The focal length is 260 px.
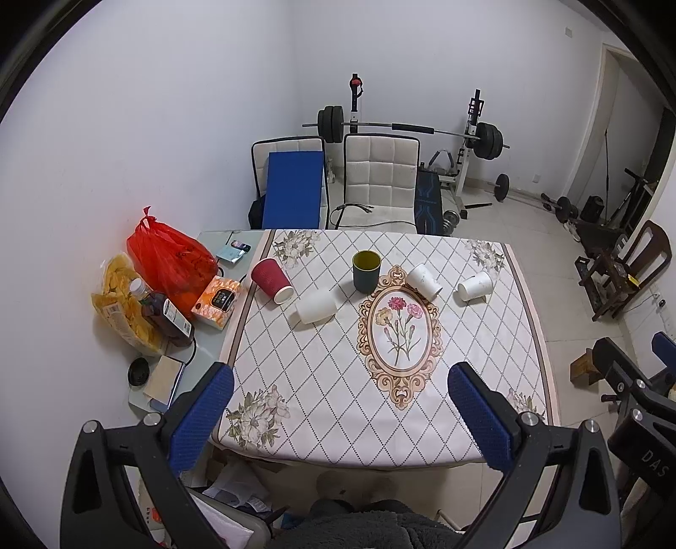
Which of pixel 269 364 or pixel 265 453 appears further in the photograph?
pixel 269 364

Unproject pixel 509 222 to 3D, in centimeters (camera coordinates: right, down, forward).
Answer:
(159.7, -59.8, 200.8)

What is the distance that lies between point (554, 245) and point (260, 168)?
2.553 metres

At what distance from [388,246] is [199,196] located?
2.419 feet

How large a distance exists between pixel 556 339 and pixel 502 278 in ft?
3.848

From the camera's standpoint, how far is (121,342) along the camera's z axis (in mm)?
520

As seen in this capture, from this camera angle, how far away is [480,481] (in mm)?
836

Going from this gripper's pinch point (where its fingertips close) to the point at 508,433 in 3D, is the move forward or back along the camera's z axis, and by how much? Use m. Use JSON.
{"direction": "back", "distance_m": 0.067}

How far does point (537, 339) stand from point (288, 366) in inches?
26.82

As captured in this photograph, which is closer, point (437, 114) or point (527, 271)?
point (527, 271)

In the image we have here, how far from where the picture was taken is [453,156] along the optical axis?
2070 millimetres

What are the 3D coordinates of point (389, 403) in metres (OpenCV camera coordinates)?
(0.107, 0.255, 0.511)

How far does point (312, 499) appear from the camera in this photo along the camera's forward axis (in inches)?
33.02

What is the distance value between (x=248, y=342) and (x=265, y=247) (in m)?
0.345

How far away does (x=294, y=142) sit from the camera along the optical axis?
119.0 centimetres

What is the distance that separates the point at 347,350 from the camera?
59.8 centimetres

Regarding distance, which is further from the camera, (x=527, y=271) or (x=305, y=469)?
(x=527, y=271)

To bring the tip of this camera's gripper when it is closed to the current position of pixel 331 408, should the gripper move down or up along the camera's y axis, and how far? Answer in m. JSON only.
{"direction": "down", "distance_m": 0.228}

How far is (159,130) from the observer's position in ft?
1.792

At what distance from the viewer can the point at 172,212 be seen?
712 mm

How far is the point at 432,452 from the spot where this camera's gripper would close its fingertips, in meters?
0.475

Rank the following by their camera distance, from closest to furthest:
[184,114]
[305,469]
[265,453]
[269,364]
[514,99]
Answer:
[265,453] < [269,364] < [184,114] < [305,469] < [514,99]

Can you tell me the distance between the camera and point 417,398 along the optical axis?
51.4 centimetres

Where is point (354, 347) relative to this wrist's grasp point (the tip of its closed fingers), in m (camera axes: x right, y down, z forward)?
(0.034, 0.111, 0.470)

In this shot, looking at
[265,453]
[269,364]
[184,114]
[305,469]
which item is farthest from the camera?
[305,469]

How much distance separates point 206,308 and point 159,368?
0.220 metres

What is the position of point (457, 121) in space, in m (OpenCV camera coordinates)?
(1.056, -1.473, 1.807)
